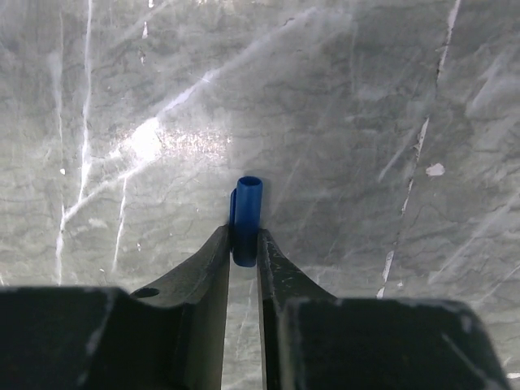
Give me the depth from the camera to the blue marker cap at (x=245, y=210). 0.14 m
